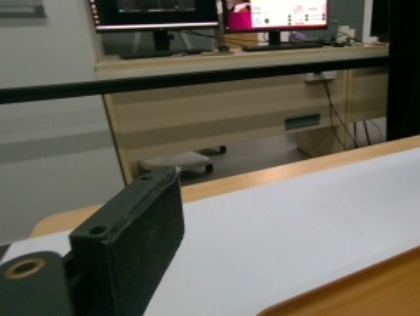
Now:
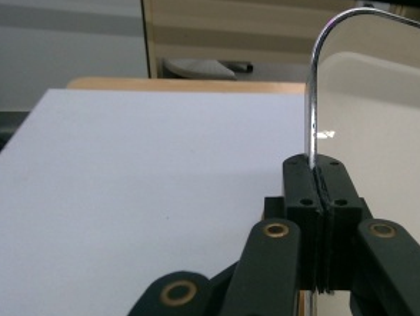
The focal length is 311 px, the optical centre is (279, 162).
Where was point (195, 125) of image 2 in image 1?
hidden
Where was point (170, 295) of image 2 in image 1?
on the gripper
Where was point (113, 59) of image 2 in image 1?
[87, 173]
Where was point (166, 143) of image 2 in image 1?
hidden
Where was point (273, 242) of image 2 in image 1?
on the gripper
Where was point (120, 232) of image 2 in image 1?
out of view
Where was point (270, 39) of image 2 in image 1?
[236, 121]
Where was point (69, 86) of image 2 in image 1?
[35, 229]
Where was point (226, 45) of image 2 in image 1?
[195, 136]
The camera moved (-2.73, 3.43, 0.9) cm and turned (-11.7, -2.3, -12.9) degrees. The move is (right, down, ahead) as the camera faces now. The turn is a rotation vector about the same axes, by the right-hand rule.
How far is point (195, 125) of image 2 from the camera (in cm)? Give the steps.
Same point in image 1: hidden, so can't triangulate
Depth by eye: about 34.0 cm
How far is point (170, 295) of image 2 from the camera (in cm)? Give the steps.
Same point in image 1: it moves with the camera, so can't triangulate
Depth by eye: about 5.5 cm
